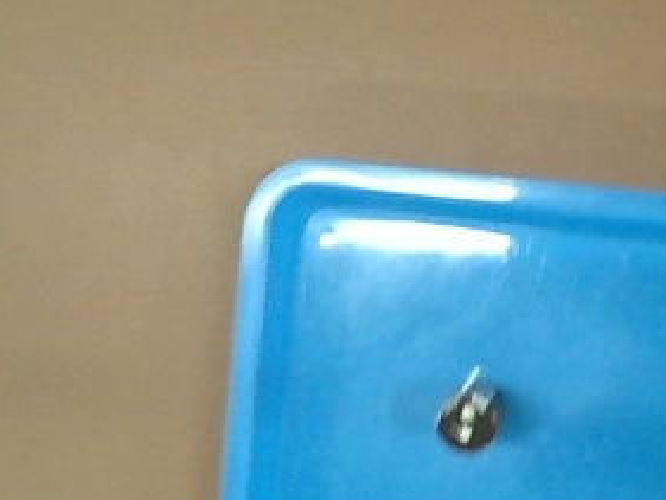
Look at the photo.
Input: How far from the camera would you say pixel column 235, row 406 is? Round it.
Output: 50 cm.
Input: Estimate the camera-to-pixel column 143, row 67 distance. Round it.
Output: 53 cm.
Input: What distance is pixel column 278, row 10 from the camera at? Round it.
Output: 51 cm.
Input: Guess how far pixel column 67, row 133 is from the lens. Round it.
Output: 54 cm.
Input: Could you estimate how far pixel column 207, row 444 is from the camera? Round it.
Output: 52 cm.
